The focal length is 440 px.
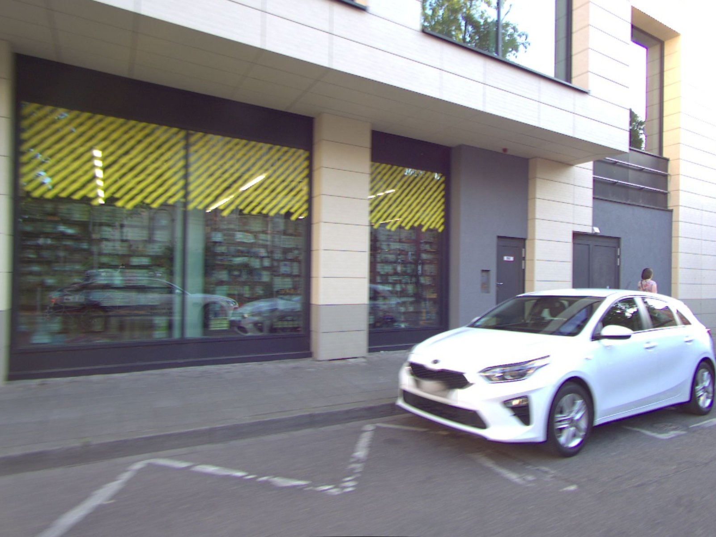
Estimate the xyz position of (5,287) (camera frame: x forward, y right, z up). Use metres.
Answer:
(5.40, -4.24, -0.21)

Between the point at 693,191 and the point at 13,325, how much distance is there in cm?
1624

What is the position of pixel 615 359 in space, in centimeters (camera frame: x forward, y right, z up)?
(422, 250, -84)

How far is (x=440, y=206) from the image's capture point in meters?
8.73

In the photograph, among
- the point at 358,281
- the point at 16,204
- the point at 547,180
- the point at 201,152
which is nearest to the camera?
the point at 16,204

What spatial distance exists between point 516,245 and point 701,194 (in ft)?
26.4

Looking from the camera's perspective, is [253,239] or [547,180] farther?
[253,239]

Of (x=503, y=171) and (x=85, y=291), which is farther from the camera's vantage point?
(x=85, y=291)

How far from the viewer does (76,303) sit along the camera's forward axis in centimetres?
1128

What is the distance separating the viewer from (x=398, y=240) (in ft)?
162

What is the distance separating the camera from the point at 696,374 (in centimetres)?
518

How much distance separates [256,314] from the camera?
980 centimetres

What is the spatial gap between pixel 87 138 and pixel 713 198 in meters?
16.6

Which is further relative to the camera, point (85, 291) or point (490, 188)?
point (85, 291)

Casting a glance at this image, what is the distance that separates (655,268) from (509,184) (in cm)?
612

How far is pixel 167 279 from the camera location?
20.4m

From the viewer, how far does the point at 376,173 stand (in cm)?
801

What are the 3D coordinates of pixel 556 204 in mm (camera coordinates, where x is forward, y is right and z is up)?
(9718, 4411, 1369)

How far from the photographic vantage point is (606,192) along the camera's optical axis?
1106 cm

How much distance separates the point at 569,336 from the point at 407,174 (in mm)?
4957

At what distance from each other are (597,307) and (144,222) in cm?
3755

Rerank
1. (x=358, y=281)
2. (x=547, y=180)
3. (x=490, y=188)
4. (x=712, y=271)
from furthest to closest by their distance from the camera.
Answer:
1. (x=712, y=271)
2. (x=547, y=180)
3. (x=490, y=188)
4. (x=358, y=281)

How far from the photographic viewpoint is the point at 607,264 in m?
11.2
